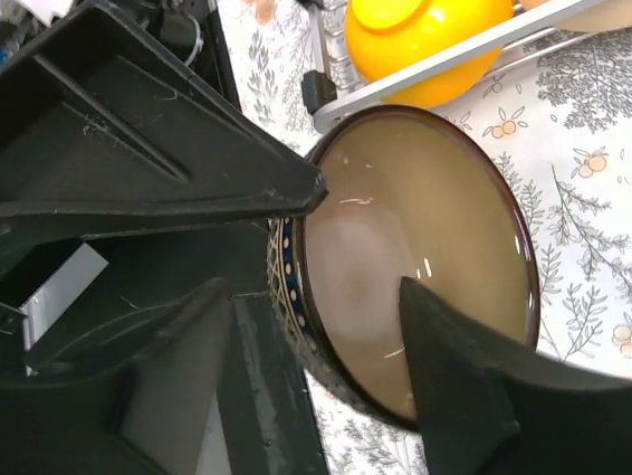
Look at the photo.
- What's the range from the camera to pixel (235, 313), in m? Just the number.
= 0.452
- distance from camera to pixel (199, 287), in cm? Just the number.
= 13.0
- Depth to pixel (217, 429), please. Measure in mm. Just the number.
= 457
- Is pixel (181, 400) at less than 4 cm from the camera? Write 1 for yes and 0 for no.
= 0
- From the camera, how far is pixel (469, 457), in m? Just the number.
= 0.077
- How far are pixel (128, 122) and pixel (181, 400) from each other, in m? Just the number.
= 0.075
